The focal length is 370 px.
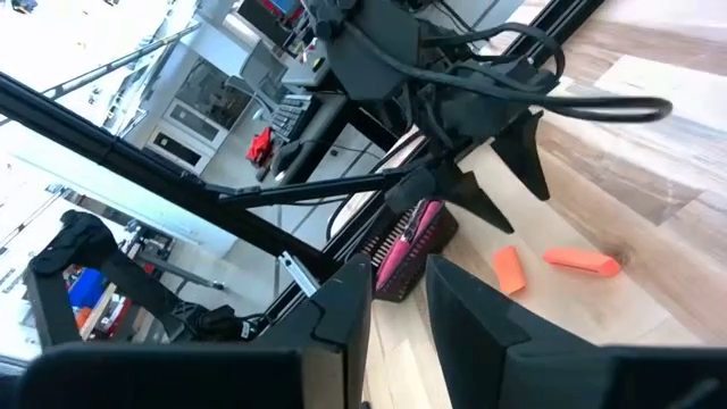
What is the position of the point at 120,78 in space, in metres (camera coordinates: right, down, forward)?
(-2.846, -1.491, 4.284)

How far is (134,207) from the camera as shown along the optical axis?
3729 millimetres

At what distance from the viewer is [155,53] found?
4.520 metres

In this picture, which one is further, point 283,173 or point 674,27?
point 283,173

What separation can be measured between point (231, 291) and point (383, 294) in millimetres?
3561

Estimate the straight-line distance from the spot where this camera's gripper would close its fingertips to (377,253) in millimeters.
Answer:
436

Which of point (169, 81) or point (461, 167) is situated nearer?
point (461, 167)

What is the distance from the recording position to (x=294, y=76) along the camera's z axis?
3.968ft

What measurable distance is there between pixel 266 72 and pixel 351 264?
3.467 meters

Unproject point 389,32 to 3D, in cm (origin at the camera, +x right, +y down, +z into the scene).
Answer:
(1.6, -11.4, 24.1)

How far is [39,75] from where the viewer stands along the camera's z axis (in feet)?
11.272

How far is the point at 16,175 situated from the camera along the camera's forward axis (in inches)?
145.22

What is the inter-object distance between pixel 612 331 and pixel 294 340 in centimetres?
31.3

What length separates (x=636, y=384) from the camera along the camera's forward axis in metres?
0.035

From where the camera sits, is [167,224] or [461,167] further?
[167,224]

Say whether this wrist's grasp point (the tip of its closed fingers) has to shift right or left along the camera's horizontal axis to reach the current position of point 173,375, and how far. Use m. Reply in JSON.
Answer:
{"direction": "left", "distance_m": 0.029}

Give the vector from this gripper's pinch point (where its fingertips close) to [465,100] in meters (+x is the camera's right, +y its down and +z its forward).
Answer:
(0.066, -0.099, 0.171)

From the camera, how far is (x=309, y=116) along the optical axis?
3.495ft

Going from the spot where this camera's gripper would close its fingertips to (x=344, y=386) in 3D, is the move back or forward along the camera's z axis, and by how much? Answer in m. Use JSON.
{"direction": "back", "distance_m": 0.047}

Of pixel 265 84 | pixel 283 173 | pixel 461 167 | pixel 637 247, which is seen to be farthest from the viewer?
pixel 265 84

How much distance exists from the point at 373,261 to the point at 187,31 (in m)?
5.198

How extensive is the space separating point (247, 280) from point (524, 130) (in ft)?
11.535

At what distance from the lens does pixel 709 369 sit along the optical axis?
0.113ft

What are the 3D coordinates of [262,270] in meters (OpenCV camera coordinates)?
(-0.905, 0.580, 3.306)

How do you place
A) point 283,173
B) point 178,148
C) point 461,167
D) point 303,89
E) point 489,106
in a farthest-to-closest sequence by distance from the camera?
point 178,148 → point 303,89 → point 283,173 → point 461,167 → point 489,106

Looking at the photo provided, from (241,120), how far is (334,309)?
538.4cm

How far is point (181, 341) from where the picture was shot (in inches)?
24.56
